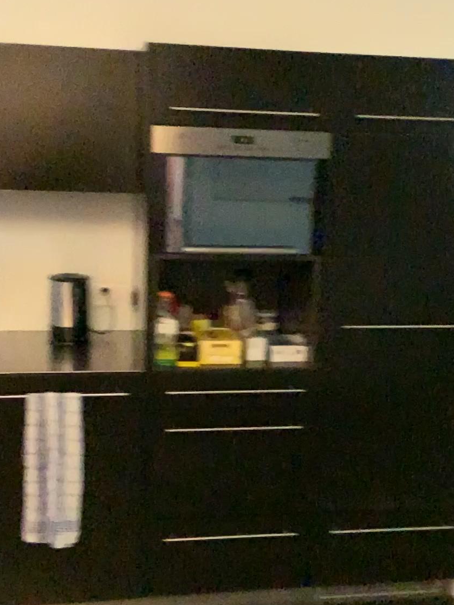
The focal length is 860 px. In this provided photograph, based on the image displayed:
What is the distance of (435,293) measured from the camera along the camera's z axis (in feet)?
9.37

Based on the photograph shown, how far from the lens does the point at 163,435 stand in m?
2.77

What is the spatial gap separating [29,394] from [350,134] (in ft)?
4.20

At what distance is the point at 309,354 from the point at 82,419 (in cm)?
76

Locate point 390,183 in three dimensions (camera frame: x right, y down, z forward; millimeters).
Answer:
(525, -379, 2759)

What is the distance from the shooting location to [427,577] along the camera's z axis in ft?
10.0

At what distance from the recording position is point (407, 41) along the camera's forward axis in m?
3.29

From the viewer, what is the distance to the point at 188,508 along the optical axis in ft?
9.31

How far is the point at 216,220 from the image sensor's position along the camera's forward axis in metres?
2.67

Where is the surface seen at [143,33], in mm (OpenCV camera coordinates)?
(-297, -955, 3110)

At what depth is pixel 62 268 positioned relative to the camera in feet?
10.6

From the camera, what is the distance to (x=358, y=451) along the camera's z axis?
2.91 meters

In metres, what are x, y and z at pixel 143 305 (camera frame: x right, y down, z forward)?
(-0.26, 0.01, 2.74)

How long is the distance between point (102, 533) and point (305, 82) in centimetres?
157

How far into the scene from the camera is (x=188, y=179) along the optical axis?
265 centimetres
